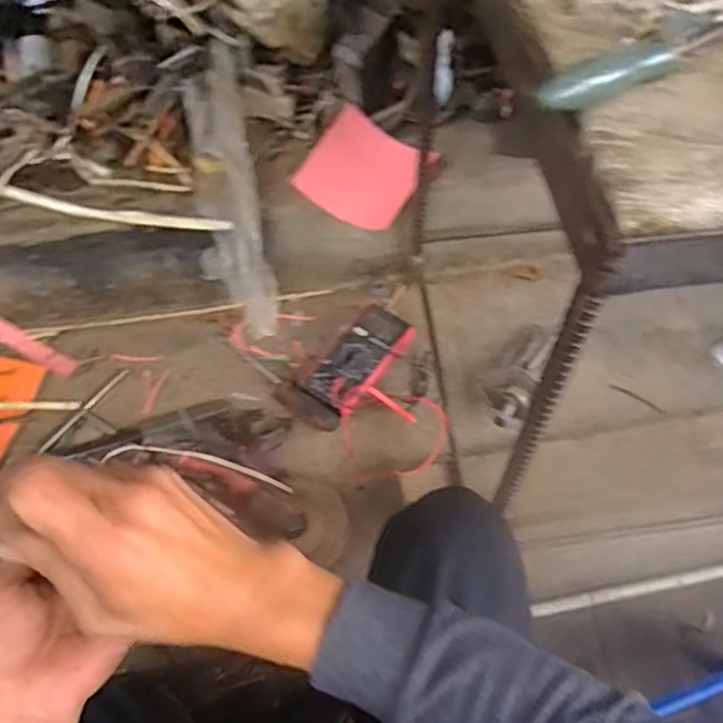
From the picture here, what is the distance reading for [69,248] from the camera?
103.1 centimetres

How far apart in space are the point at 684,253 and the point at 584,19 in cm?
19.5

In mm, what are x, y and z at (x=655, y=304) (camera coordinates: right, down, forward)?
(508, -93, 1093)

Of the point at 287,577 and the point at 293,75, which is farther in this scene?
the point at 293,75

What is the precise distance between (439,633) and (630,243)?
219 millimetres

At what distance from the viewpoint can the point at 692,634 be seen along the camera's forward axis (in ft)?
3.12

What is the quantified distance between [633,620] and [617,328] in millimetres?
481

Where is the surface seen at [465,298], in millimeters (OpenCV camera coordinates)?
(190, -105, 1170)

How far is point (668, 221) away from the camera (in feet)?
1.06

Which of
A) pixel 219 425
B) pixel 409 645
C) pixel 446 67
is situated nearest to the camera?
pixel 409 645

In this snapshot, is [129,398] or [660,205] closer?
[660,205]

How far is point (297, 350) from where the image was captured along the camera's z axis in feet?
3.50

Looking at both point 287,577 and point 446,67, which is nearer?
point 287,577

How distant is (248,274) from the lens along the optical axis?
1.01 m

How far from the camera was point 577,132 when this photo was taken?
0.37m

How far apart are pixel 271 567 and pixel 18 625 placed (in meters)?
0.15

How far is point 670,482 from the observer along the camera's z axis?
2.778ft

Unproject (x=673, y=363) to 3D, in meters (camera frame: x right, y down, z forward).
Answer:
(0.511, 0.006, 1.024)

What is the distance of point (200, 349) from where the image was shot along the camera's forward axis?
1083mm

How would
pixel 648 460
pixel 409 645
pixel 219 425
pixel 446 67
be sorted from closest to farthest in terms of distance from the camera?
pixel 409 645
pixel 648 460
pixel 219 425
pixel 446 67

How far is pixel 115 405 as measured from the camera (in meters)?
1.03

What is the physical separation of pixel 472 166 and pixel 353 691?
0.87 metres

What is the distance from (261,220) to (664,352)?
2.210ft
